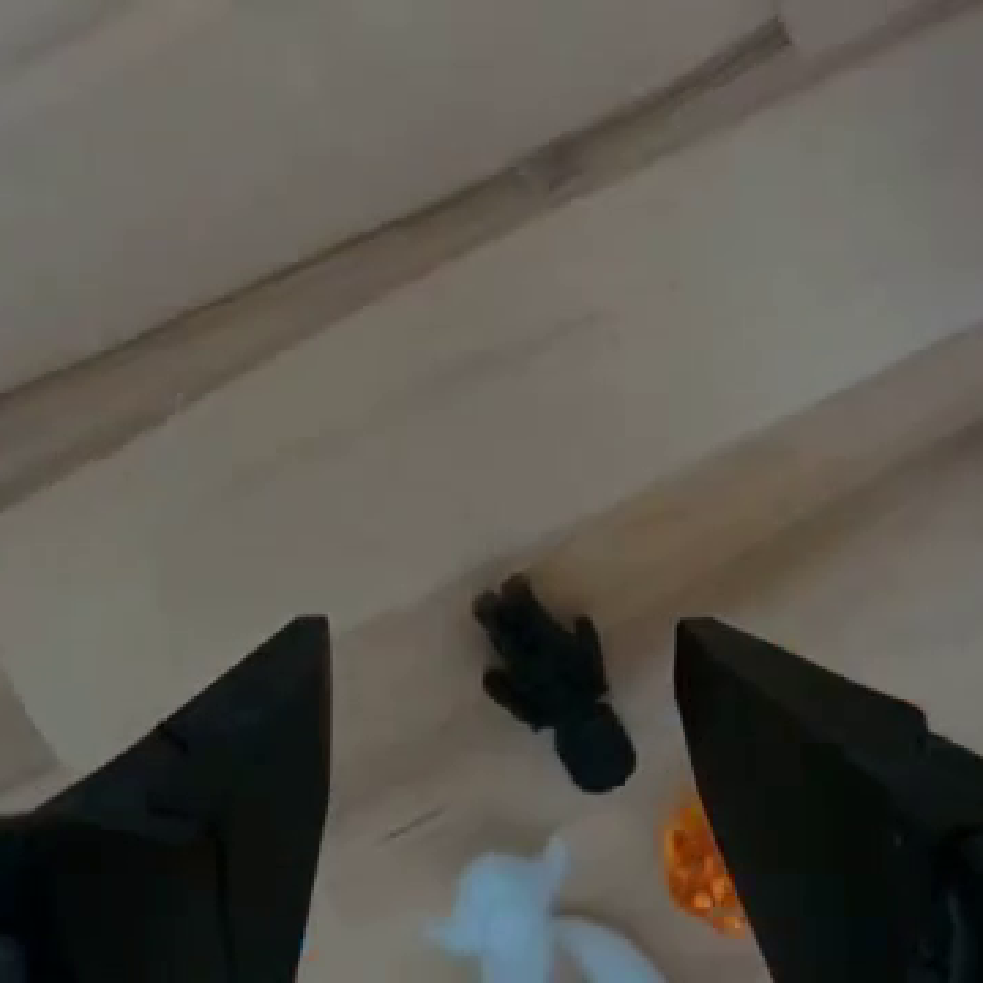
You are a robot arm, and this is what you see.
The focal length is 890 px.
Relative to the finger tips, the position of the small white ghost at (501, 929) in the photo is lower.
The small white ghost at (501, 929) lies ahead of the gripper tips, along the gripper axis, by 20 millimetres.
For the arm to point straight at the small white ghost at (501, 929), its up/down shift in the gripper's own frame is 66 millimetres down.
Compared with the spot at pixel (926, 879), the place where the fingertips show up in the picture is higher.
